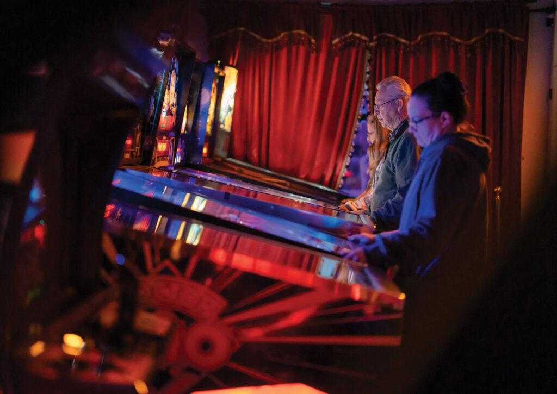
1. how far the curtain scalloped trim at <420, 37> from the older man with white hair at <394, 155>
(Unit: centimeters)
around 242.6 centimeters
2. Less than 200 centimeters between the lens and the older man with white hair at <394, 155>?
no
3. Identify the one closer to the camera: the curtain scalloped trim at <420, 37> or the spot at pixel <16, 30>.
the spot at pixel <16, 30>
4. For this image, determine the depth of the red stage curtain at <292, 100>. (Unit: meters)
around 4.908 meters
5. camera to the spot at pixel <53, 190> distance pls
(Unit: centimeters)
around 159.9 centimeters
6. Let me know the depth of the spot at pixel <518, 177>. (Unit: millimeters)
around 4540 millimeters
